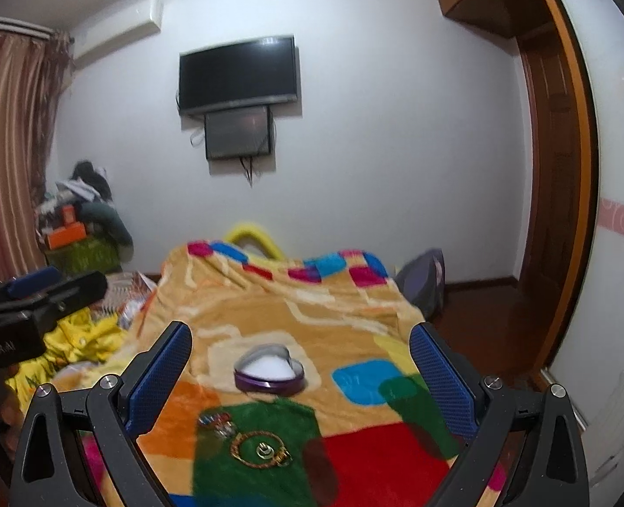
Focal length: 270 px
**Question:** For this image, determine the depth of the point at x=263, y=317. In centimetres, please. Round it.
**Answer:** About 52 centimeters

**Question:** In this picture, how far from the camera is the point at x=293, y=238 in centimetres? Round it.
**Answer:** About 163 centimeters

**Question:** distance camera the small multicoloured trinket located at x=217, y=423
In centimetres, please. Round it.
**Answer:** About 27 centimeters

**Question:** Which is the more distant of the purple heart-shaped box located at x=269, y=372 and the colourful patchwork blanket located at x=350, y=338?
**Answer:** The colourful patchwork blanket

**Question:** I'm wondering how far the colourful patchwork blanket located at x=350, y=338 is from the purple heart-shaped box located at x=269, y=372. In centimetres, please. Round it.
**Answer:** About 17 centimeters

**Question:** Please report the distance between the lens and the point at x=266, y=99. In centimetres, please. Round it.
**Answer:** About 130 centimeters

